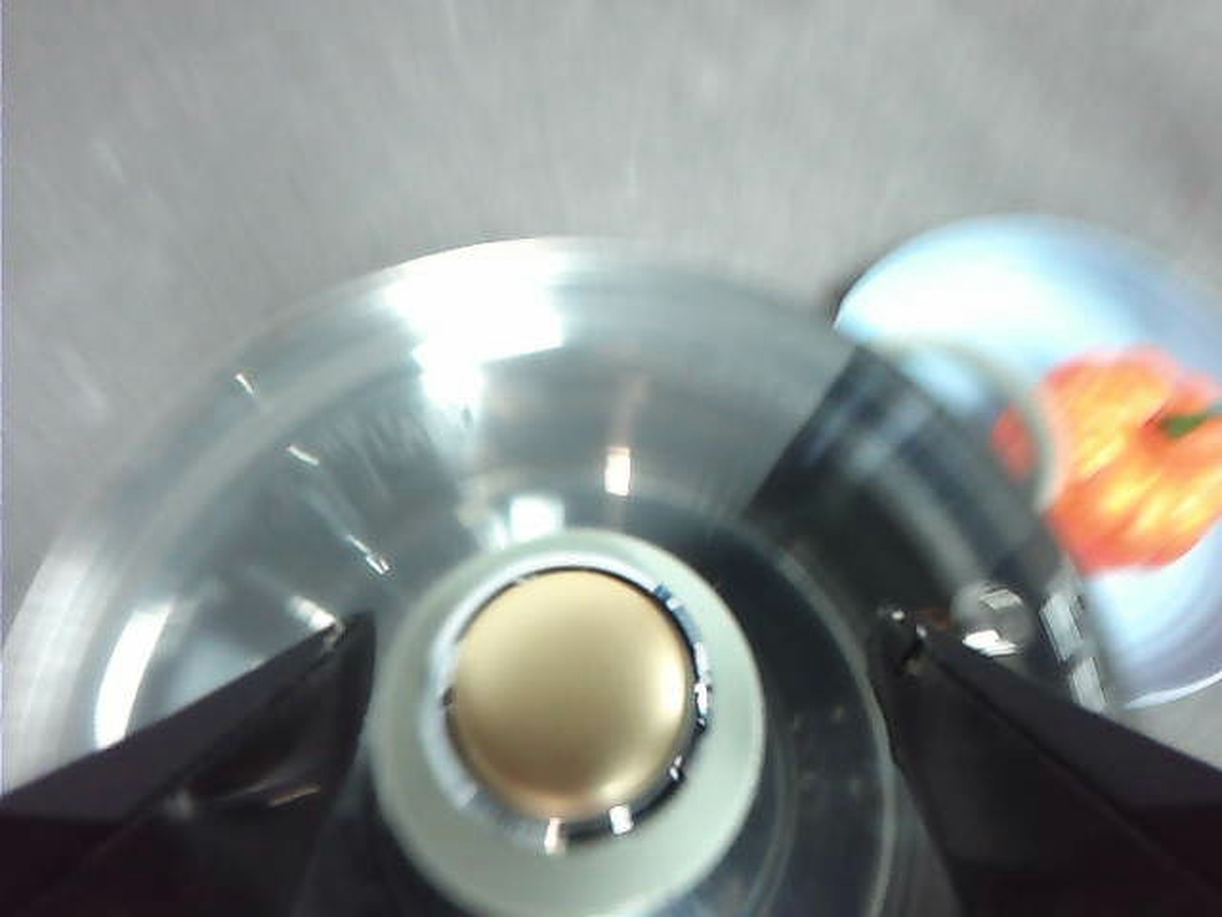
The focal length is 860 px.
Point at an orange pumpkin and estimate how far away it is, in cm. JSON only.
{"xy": [1135, 419], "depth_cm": 31.7}
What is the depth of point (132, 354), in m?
0.38
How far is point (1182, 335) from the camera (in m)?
0.39
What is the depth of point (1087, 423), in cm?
31.8
